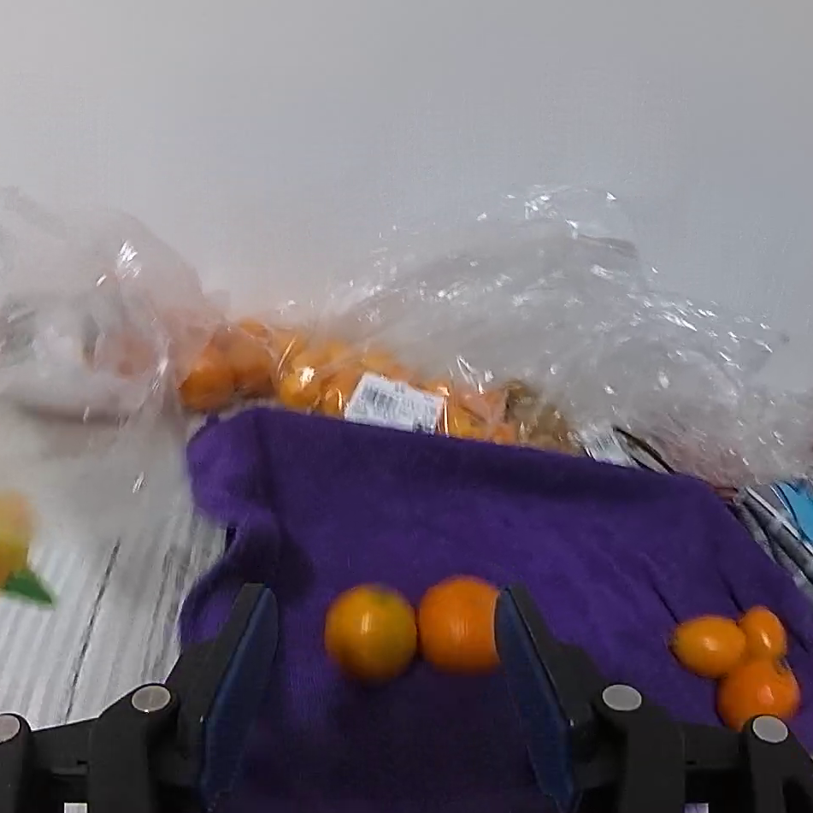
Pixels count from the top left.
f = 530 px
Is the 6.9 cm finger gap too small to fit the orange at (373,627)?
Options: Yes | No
No

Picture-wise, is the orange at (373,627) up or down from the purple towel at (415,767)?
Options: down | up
up

